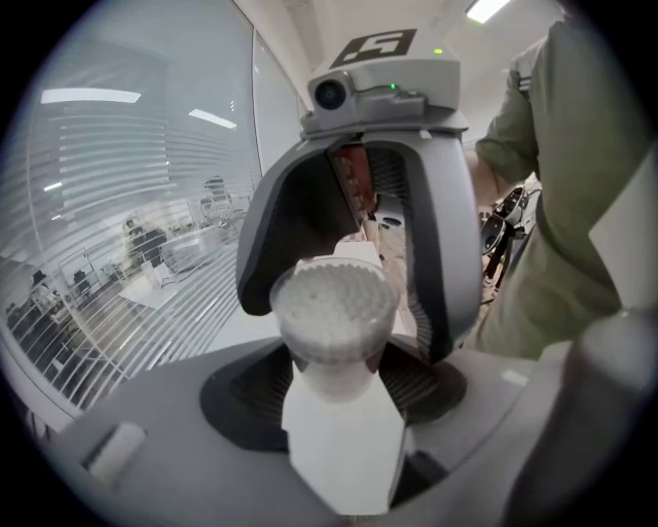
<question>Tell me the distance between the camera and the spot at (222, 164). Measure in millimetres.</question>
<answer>484</answer>
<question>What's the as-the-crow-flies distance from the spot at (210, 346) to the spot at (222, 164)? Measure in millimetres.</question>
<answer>672</answer>
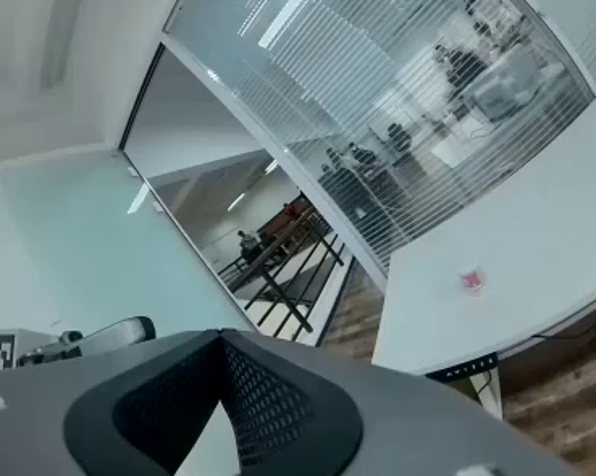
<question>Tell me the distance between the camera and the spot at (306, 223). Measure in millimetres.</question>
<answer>3859</answer>
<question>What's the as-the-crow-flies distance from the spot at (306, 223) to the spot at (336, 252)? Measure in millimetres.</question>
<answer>675</answer>
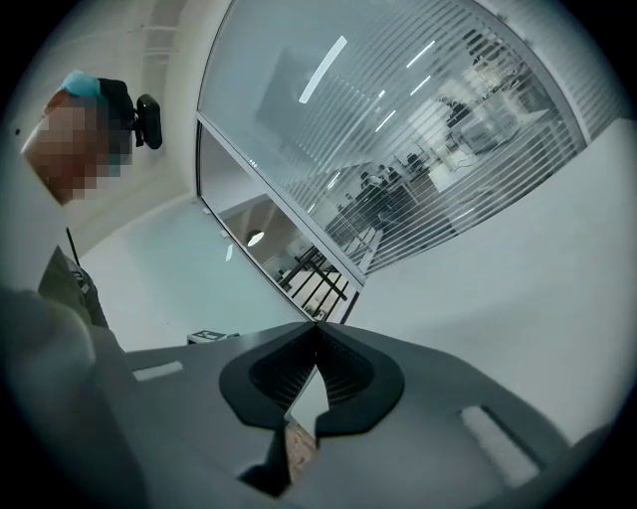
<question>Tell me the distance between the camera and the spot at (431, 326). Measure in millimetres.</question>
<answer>261</answer>
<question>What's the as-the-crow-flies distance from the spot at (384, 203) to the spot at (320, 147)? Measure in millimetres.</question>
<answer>318</answer>
